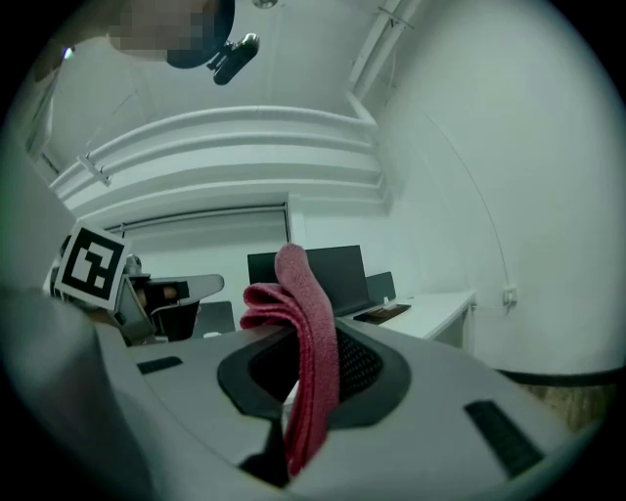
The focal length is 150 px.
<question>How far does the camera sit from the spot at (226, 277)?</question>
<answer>106.3 centimeters</answer>
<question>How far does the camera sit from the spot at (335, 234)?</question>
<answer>121.1 centimeters</answer>
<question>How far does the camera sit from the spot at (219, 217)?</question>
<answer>115.7 centimeters</answer>
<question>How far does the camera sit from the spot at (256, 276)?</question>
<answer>61.5 centimeters</answer>
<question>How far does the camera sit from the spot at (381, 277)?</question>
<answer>114.2 centimeters</answer>
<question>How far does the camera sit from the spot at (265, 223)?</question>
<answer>125.8 centimeters</answer>
